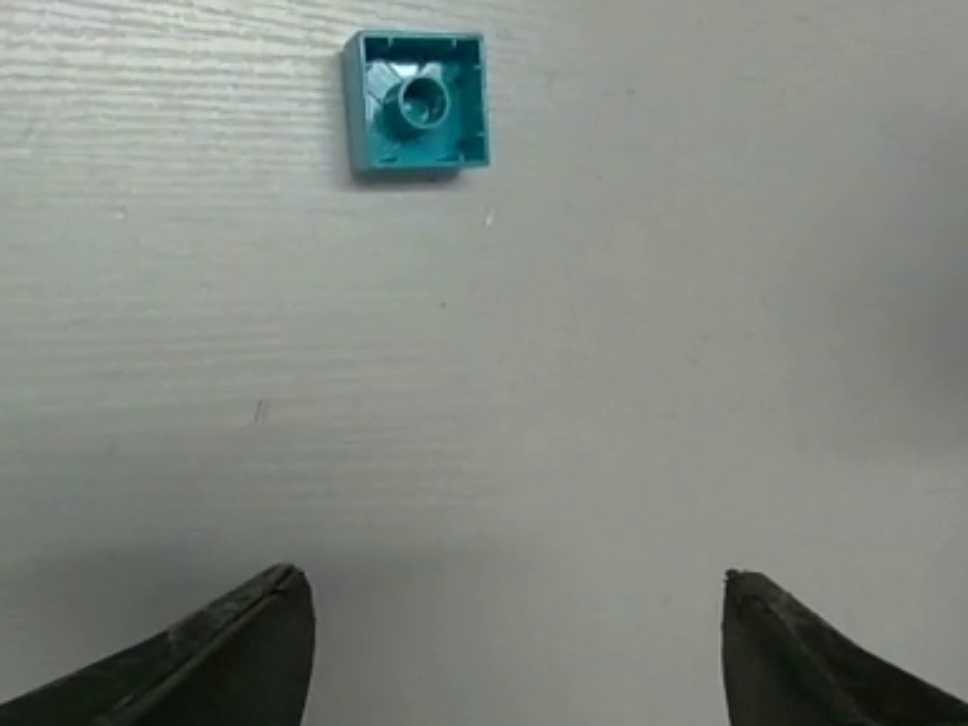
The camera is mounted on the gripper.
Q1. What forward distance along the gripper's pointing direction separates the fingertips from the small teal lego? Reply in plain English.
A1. Close to 15.1 centimeters.

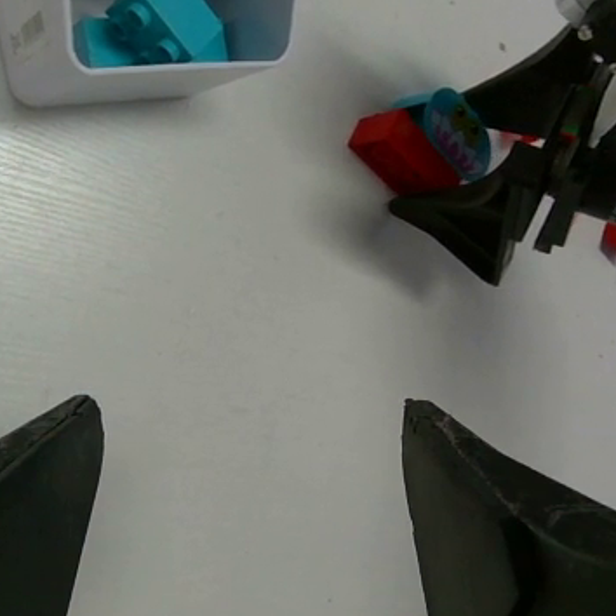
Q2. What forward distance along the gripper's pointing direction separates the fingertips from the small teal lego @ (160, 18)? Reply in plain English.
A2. Close to 16.4 centimeters.

